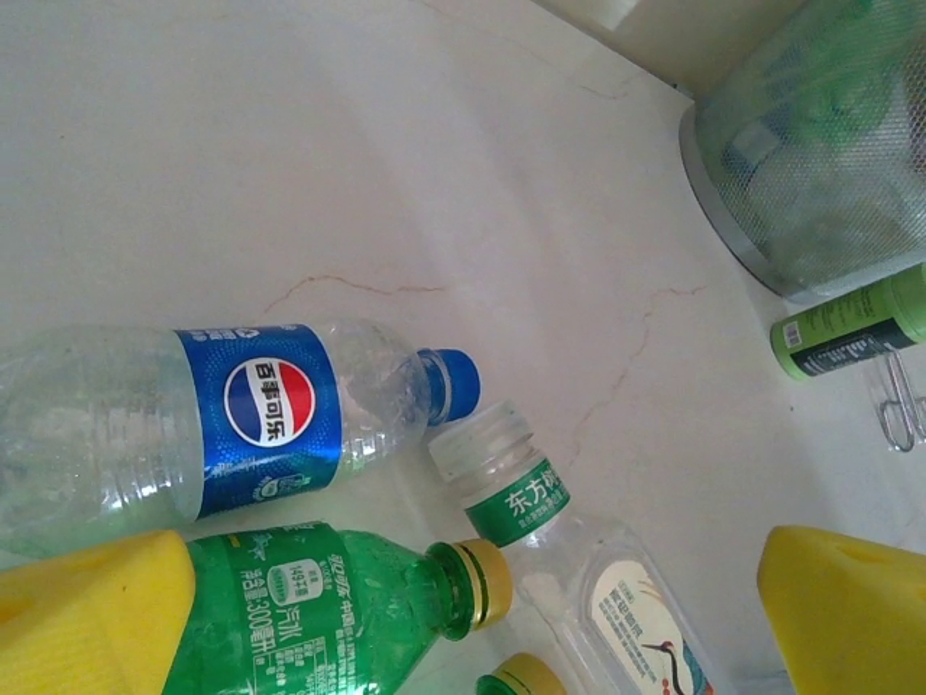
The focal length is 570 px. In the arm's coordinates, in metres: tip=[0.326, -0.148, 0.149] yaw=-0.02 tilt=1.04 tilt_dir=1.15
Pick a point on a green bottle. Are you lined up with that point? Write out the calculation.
Green bottle: pixel (313, 608)
Spot straight below the gripper: (319, 588)
Gap right in the picture: about -0.002 m
Gap up in the picture: about -0.005 m
Picture right, in the arm's axes = (cos(yaw), sin(yaw)) = (cos(-0.02), sin(-0.02)) = (1.000, -0.020)
Picture up, in the arm's axes = (-sin(yaw), cos(yaw)) = (0.020, 1.000)
Move = gap right * picture right + gap up * picture up = -0.002 * (1.000, -0.020) + (-0.005) * (0.020, 1.000) = (-0.002, -0.005) m
New position = tip + move = (0.326, -0.148) + (-0.002, -0.005) = (0.324, -0.153) m
Distance to move = sqrt((-0.002)^2 + (-0.005)^2) = 0.005 m
Lined up (within 0.02 m)? 0.005 < 0.02, so yes
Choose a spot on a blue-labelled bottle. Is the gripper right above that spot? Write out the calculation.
Blue-labelled bottle: pixel (136, 430)
Spot straight below the gripper: (319, 588)
Gap right in the picture: about -0.052 m
Gap up in the picture: about 0.035 m
Picture right, in the arm's axes = (cos(yaw), sin(yaw)) = (cos(-0.02), sin(-0.02)) = (1.000, -0.020)
Picture up, in the arm's axes = (-sin(yaw), cos(yaw)) = (0.020, 1.000)
Move = gap right * picture right + gap up * picture up = -0.052 * (1.000, -0.020) + 0.035 * (0.020, 1.000) = (-0.051, 0.036) m
New position = tip + move = (0.326, -0.148) + (-0.051, 0.036) = (0.275, -0.112) m
Distance to move = sqrt((-0.051)^2 + 0.036^2) = 0.062 m
Lined up (within 0.02 m)? 0.062 >= 0.02, so no
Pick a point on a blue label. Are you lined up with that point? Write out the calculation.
Blue label: pixel (265, 380)
Spot straight below the gripper: (319, 588)
Gap right in the picture: about -0.022 m
Gap up in the picture: about 0.056 m
Picture right, in the arm's axes = (cos(yaw), sin(yaw)) = (cos(-0.02), sin(-0.02)) = (1.000, -0.020)
Picture up, in the arm's axes = (-sin(yaw), cos(yaw)) = (0.020, 1.000)
Move = gap right * picture right + gap up * picture up = -0.022 * (1.000, -0.020) + 0.056 * (0.020, 1.000) = (-0.021, 0.056) m
New position = tip + move = (0.326, -0.148) + (-0.021, 0.056) = (0.305, -0.092) m
Distance to move = sqrt((-0.021)^2 + 0.056^2) = 0.060 m
Lined up (within 0.02 m)? 0.060 >= 0.02, so no
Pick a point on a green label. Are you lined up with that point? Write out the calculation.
Green label: pixel (510, 514)
Spot straight below the gripper: (319, 588)
Gap right in the picture: about 0.075 m
Gap up in the picture: about 0.029 m
Picture right, in the arm's axes = (cos(yaw), sin(yaw)) = (cos(-0.02), sin(-0.02)) = (1.000, -0.020)
Picture up, in the arm's axes = (-sin(yaw), cos(yaw)) = (0.020, 1.000)
Move = gap right * picture right + gap up * picture up = 0.075 * (1.000, -0.020) + 0.029 * (0.020, 1.000) = (0.076, 0.028) m
New position = tip + move = (0.326, -0.148) + (0.076, 0.028) = (0.402, -0.120) m
Distance to move = sqrt(0.076^2 + 0.028^2) = 0.081 m
Lined up (within 0.02 m)? 0.081 >= 0.02, so no
